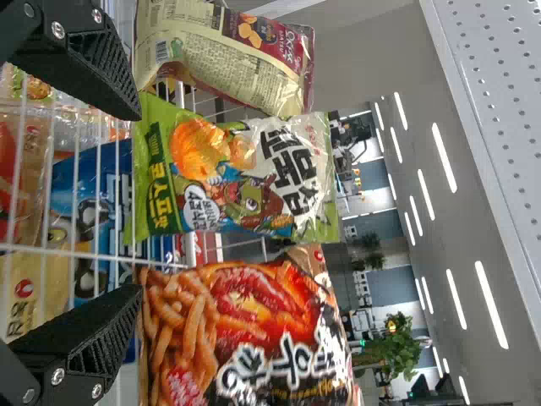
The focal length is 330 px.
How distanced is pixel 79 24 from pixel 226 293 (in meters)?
0.242

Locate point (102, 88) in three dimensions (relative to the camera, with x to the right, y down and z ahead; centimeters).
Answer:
(-6.5, -4.3, 12.6)

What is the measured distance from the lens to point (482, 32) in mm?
370

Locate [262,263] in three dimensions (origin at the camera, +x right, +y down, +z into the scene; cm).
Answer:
(-1.2, 6.3, 33.5)

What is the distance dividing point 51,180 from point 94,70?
35.1 centimetres

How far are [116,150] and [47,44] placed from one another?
340 mm

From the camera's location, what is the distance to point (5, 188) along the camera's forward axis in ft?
1.118

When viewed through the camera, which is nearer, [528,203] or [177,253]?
[528,203]

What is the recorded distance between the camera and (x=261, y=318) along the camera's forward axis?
29.9cm

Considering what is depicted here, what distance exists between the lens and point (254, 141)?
377mm

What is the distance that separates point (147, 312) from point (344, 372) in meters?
0.197

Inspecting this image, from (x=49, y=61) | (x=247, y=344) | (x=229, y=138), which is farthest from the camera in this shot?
(x=229, y=138)

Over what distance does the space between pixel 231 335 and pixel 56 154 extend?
1.128 ft

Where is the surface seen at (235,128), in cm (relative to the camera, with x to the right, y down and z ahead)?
(-4.3, -8.2, 37.4)

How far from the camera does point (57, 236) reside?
376 millimetres

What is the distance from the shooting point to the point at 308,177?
0.381m

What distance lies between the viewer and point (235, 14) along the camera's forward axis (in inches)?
15.86

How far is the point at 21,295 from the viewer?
0.304 m

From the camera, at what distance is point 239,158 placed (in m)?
0.367

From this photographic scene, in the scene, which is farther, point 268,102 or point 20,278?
point 268,102

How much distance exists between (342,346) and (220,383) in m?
0.129

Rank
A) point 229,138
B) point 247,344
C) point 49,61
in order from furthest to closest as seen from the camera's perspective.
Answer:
point 229,138
point 247,344
point 49,61
